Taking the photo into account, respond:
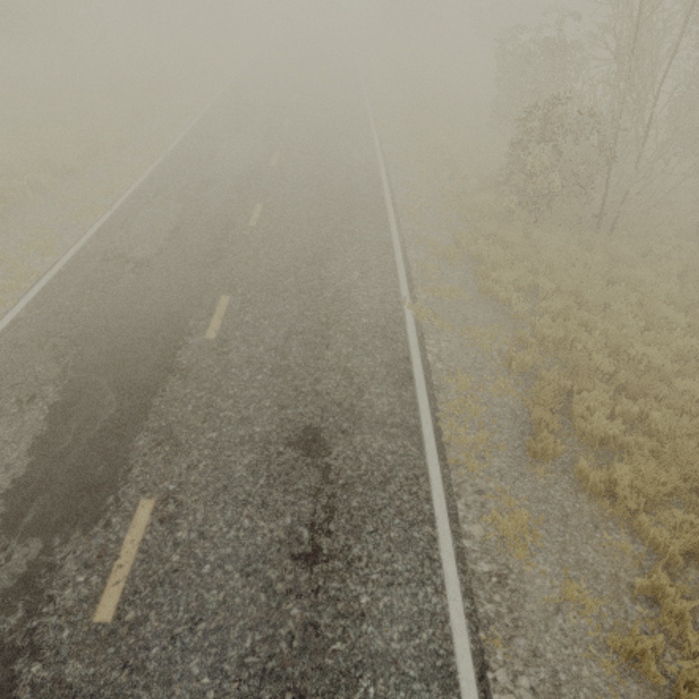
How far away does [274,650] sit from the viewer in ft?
16.1

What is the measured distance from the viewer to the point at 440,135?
20.9 meters

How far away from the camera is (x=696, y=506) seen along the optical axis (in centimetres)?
670

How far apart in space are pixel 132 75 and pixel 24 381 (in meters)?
24.9

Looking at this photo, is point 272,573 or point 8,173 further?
point 8,173

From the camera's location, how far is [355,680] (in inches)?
185

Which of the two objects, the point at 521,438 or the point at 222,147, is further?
the point at 222,147

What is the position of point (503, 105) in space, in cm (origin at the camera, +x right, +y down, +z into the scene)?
(695, -1078, 2262)

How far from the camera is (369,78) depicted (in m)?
33.9

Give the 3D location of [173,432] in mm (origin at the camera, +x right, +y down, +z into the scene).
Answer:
(-2421, 1190, 7352)

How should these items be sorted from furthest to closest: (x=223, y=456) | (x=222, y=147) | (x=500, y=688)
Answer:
(x=222, y=147) → (x=223, y=456) → (x=500, y=688)

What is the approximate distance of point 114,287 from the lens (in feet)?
35.2

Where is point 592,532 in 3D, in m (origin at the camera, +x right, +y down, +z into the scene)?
(3.24, 2.43, 6.25)

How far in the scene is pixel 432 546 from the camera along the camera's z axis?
19.5ft

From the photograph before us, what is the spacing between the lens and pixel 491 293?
11.3 meters

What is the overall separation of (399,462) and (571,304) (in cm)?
575

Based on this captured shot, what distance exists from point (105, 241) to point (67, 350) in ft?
14.5

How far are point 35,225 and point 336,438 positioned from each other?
10549 mm

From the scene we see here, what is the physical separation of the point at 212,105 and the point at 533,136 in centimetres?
1608

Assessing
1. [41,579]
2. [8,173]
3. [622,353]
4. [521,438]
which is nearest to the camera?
[41,579]

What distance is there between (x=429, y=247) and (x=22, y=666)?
11400 mm

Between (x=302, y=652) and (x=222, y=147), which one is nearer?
(x=302, y=652)
